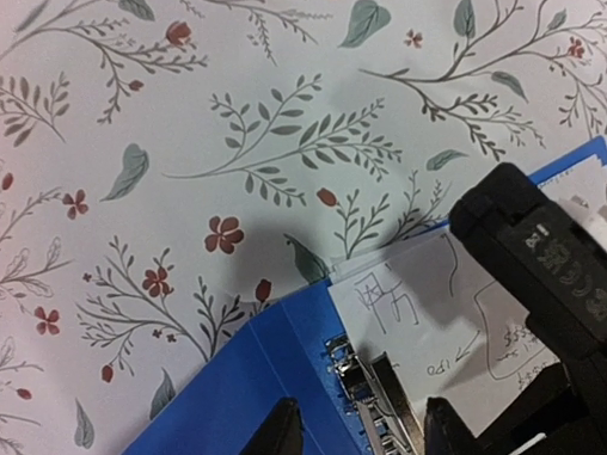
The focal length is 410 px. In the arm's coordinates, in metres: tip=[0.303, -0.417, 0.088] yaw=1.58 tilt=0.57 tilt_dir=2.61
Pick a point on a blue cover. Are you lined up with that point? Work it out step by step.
Blue cover: at (274, 360)
Where the gripper would land: (304, 337)
Gap right in the image ≈ -0.014 m
Gap up in the image ≈ -0.010 m
Image right, in the arm's axes = (cos(yaw), sin(yaw)) = (cos(1.58), sin(1.58)) = (-0.009, 1.000)
Image up, in the arm's axes = (-sin(yaw), cos(yaw)) = (-1.000, -0.009)
Move = gap right * image right + gap up * image up = -0.014 * (-0.009, 1.000) + (-0.010) * (-1.000, -0.009) = (0.010, -0.014) m
Goal = tip + move = (0.303, -0.417) + (0.010, -0.014) = (0.313, -0.431) m
Distance to move = sqrt(0.010^2 + (-0.014)^2) = 0.017 m
Lined up (within 0.02 m)? 0.017 < 0.02, so yes
